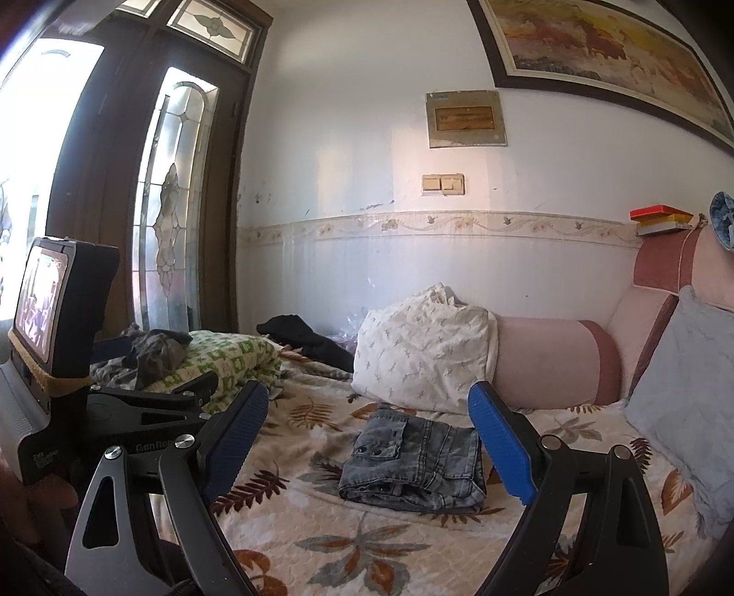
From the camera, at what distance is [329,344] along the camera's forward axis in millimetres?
900

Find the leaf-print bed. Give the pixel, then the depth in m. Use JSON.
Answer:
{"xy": [320, 541], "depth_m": 0.271}

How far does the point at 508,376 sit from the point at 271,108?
5.772 ft

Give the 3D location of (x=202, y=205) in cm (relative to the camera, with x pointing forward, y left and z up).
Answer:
(115.1, 80.1, 49.0)

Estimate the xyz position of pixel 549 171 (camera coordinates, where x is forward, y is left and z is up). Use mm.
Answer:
(831, -716, 521)

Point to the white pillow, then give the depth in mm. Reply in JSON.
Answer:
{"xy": [422, 353], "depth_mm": 723}

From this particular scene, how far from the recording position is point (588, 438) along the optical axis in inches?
17.24

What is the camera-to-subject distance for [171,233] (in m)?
1.014

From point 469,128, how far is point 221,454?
1244 mm

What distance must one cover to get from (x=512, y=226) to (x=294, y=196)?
100.7 centimetres

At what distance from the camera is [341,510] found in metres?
0.340

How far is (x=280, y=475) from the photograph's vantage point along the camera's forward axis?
405 mm

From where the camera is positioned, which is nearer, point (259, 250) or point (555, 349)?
point (555, 349)

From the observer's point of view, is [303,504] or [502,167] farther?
[502,167]

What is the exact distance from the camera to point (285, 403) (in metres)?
0.686

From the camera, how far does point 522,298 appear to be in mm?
937

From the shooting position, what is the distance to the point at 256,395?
0.109m

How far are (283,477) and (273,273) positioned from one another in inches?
44.96

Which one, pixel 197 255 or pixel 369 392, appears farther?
pixel 197 255
